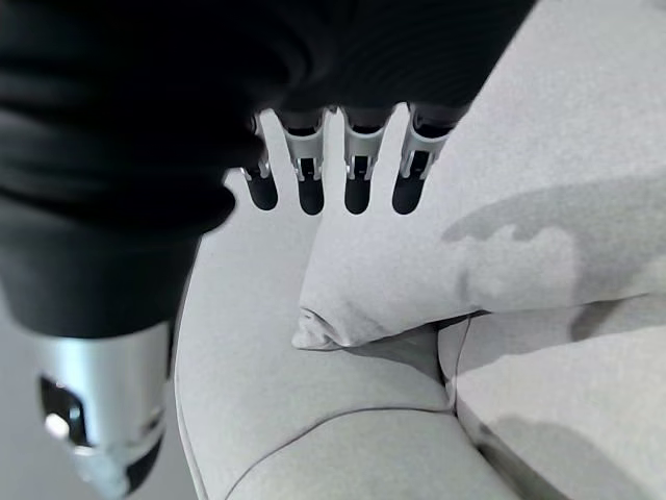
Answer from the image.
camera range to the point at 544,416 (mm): 261
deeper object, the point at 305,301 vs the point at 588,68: point at 305,301
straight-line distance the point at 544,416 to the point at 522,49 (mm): 267
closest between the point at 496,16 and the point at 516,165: point at 496,16
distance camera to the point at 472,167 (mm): 219
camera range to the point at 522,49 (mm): 212
